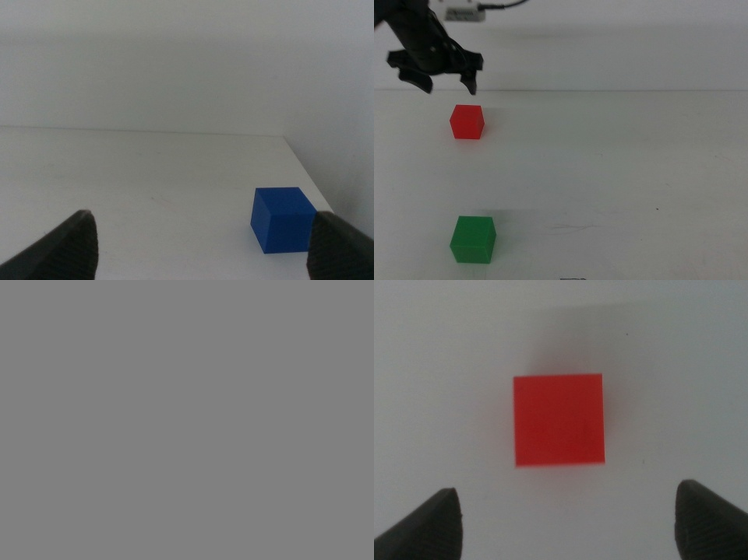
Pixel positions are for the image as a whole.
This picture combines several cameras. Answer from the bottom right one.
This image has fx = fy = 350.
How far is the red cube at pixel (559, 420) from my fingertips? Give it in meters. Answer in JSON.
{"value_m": 0.080}

